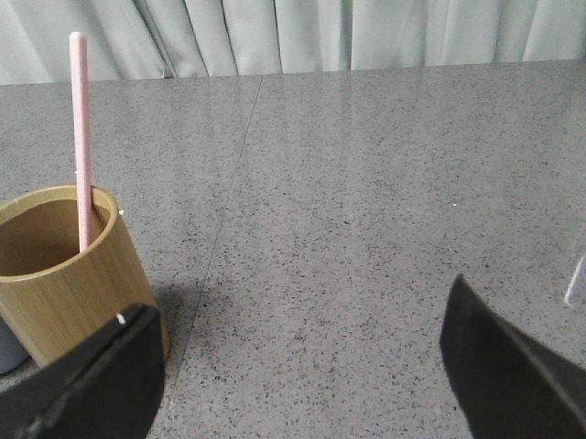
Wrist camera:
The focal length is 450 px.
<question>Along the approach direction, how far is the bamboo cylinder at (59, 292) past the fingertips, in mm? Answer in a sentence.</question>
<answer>For the fingertips to be even with the bamboo cylinder at (59, 292), the arm must advance 105 millimeters.</answer>
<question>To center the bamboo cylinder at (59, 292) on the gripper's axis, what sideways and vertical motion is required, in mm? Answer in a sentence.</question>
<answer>Aligning the claw with the bamboo cylinder at (59, 292) in the gripper's own frame takes 122 millimeters left and 51 millimeters down.</answer>
